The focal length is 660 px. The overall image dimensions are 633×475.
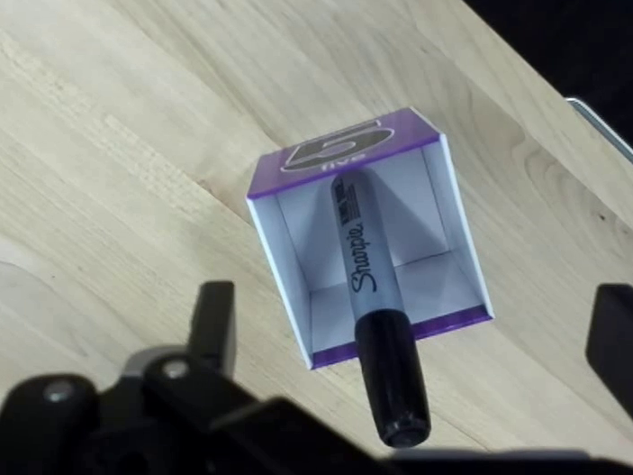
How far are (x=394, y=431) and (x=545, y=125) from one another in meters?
0.179

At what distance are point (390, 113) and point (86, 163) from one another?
0.155 m

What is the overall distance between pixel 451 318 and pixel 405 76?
12.1 cm

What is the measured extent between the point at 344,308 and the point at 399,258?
0.047m

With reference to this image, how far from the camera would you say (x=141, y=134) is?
32.8cm

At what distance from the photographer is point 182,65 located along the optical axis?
31.8 cm

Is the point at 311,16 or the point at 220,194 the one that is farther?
the point at 220,194

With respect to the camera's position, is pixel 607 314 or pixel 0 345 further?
pixel 0 345

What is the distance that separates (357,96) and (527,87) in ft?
0.271

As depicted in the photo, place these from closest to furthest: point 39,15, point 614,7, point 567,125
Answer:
point 39,15 → point 567,125 → point 614,7

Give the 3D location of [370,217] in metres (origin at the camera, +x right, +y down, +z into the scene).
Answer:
(0.024, -0.009, 0.299)

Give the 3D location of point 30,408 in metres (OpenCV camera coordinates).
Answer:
(-0.044, 0.026, 0.100)

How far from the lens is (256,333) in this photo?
363 millimetres

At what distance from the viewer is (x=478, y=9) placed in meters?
1.133

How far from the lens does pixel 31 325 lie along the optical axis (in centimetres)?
35.8

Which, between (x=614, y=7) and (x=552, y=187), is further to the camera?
(x=614, y=7)

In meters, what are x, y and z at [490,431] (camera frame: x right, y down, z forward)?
(0.100, 0.112, 0.386)

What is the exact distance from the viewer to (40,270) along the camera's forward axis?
0.349 metres

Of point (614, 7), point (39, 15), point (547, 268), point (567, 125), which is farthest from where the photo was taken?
point (614, 7)

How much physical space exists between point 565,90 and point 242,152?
995 mm

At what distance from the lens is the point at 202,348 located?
125 millimetres

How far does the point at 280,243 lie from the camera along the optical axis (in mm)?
304

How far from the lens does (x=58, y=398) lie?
10.2 cm
